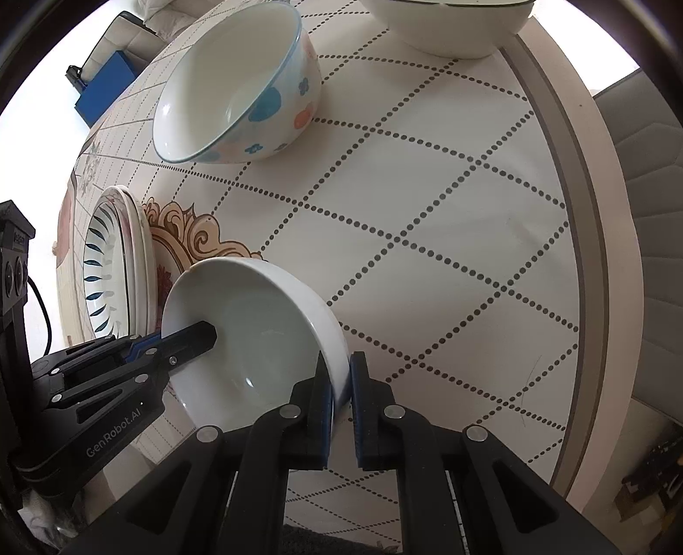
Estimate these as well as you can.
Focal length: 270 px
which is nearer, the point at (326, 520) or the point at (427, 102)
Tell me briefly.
The point at (427, 102), I think.
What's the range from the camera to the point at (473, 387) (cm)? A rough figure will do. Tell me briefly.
Looks like 13cm.
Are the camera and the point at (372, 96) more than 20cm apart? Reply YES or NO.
NO
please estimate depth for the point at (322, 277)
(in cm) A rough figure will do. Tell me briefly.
Roughly 16cm.
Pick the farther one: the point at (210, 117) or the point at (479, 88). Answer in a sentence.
The point at (210, 117) is more distant.
